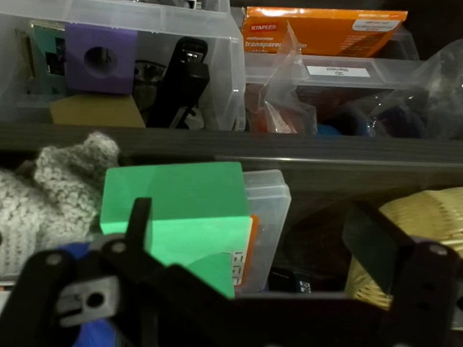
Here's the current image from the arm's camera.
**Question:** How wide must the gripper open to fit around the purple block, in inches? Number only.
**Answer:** 2.9

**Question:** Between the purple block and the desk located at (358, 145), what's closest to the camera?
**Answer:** desk

